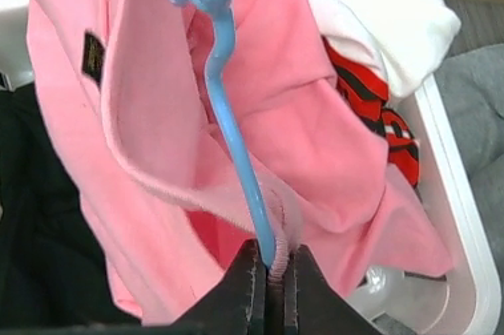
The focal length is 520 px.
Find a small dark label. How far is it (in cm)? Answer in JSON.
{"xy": [93, 49], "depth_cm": 17.1}
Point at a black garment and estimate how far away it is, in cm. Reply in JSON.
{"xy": [45, 270], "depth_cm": 32.8}
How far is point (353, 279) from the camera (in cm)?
33.7
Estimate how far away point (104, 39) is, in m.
0.167
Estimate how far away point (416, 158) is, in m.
0.358
